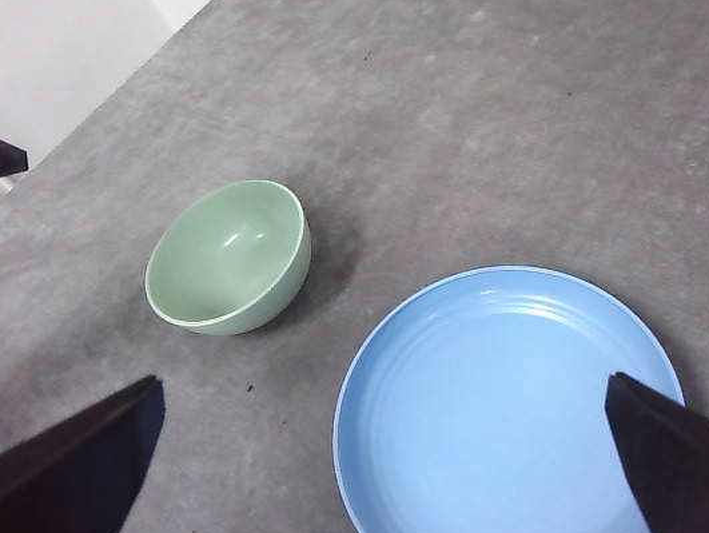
camera proximity the spot at pixel [319, 94] vs the spot at pixel [241, 376] ... spot at pixel [241, 376]
the spot at pixel [366, 514] z-depth (inches) ... 13.6
straight-line distance the spot at pixel [481, 238] to the spot at pixel [241, 376] (inches) ... 8.1
the spot at pixel [481, 238] depth from viewpoint (inches) ... 17.5
